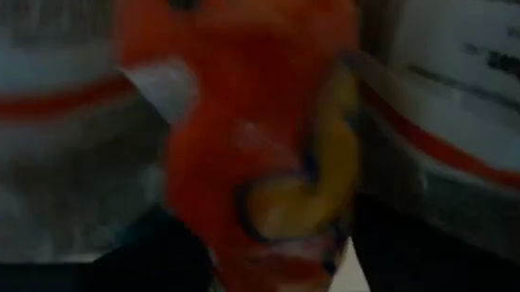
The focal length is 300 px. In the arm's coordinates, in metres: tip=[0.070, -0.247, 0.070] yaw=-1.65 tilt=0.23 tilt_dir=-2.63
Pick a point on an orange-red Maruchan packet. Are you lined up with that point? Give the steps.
Orange-red Maruchan packet: at (263, 154)
Spot straight below the gripper: (288, 206)
Offset right in the picture ≈ -0.010 m
Offset up in the picture ≈ 0.029 m
Picture right, in the arm's axes = (cos(yaw), sin(yaw)) = (cos(-1.65), sin(-1.65)) = (-0.079, -0.997)
Picture up, in the arm's axes = (-sin(yaw), cos(yaw)) = (0.997, -0.079)
Move = offset right × picture right + offset up × picture up = -0.010 × (-0.079, -0.997) + 0.029 × (0.997, -0.079) = (0.030, 0.008) m
Goal = tip + move = (0.070, -0.247) + (0.030, 0.008) = (0.100, -0.239) m
Distance to move = √(0.030² + 0.008²) = 0.031 m
Lined up (within 0.02 m)? 0.031 ≥ 0.02, so no
